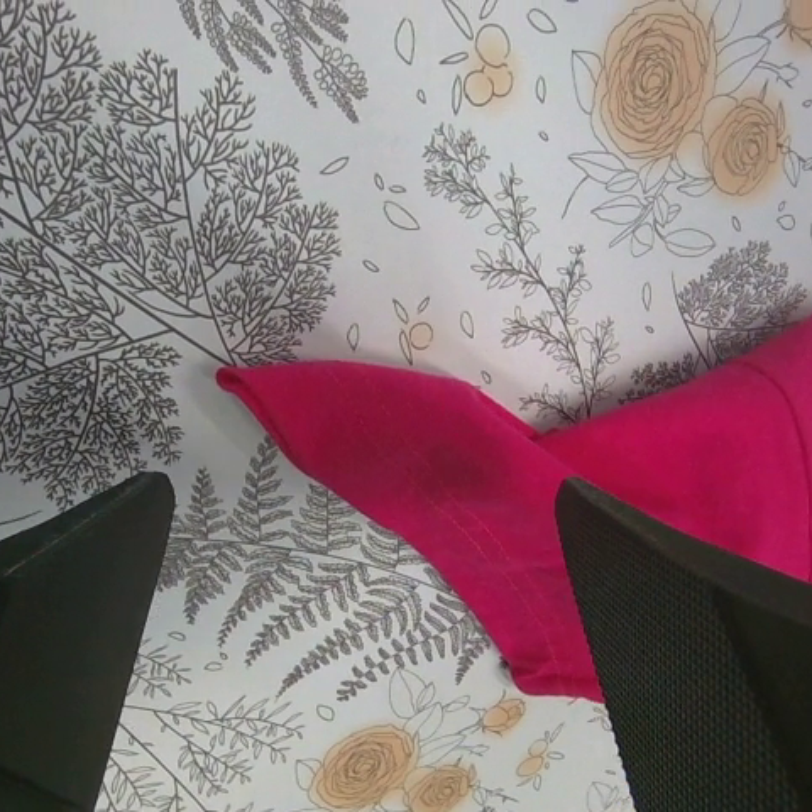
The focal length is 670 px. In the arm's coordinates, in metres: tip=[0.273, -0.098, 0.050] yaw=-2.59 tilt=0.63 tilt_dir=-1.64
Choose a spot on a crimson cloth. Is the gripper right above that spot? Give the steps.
Crimson cloth: pixel (780, 457)
Where the gripper would land: (320, 448)
Error right in the picture ≈ 0.144 m
Error up in the picture ≈ -0.017 m
Picture right, in the arm's axes = (cos(yaw), sin(yaw)) = (cos(-2.59), sin(-2.59)) = (-0.852, -0.524)
Picture up, in the arm's axes = (-sin(yaw), cos(yaw)) = (0.524, -0.852)
Move = error right · picture right + error up · picture up = 0.144 · (-0.852, -0.524) + (-0.017) · (0.524, -0.852) = (-0.132, -0.061) m
Goal = tip + move = (0.273, -0.098) + (-0.132, -0.061) = (0.141, -0.159) m
Distance to move = √((-0.132)² + (-0.061)²) = 0.145 m
Lined up (within 0.02 m)? 0.145 ≥ 0.02, so no
